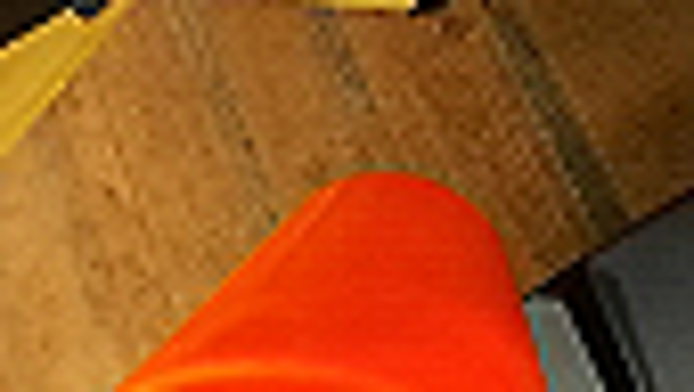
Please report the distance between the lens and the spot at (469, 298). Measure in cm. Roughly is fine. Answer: 14 cm
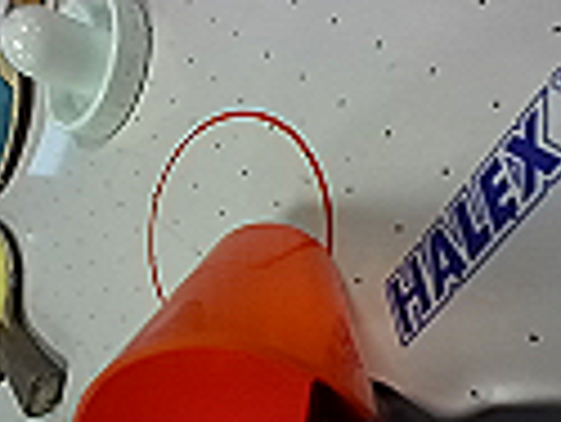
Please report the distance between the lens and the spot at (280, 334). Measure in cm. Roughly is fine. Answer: 9 cm
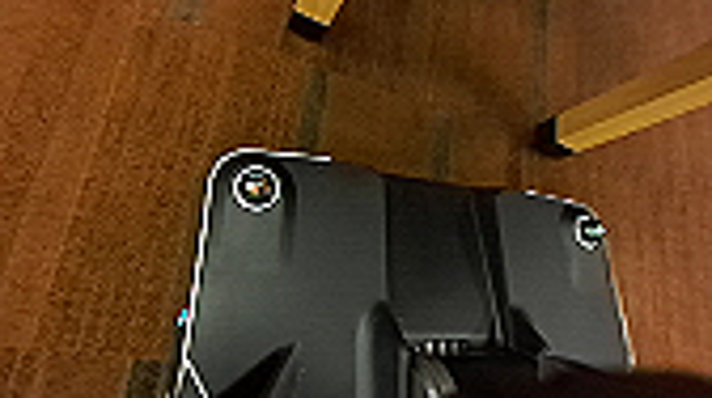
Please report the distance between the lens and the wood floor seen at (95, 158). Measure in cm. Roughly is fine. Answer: 67 cm
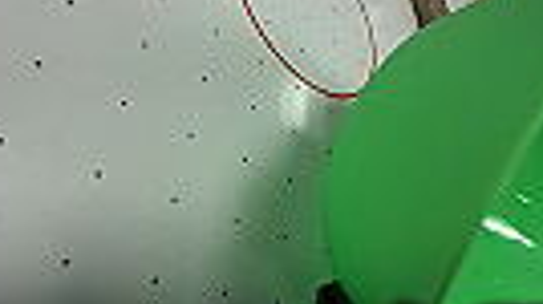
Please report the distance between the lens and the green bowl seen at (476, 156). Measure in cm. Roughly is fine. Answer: 8 cm
